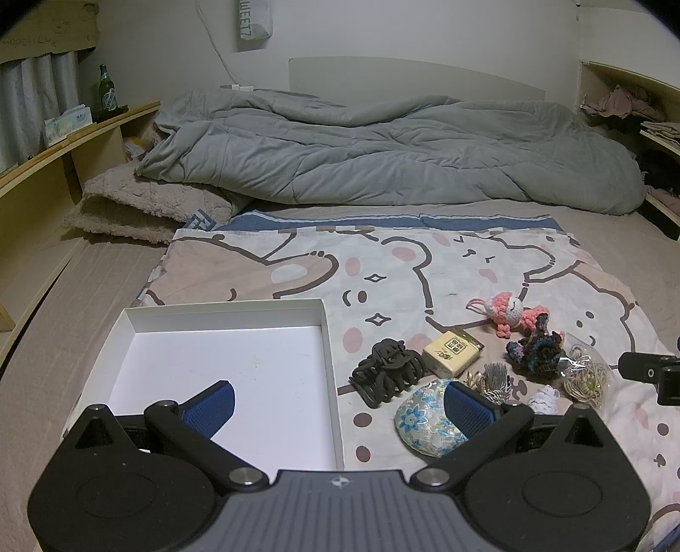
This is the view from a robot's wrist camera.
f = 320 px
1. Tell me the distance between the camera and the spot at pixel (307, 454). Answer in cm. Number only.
31.8
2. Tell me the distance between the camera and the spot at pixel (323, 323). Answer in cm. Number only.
44.0
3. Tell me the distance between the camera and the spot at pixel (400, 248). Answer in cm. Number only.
60.3
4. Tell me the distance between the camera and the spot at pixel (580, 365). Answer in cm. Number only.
33.5
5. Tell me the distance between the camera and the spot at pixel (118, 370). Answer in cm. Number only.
37.8
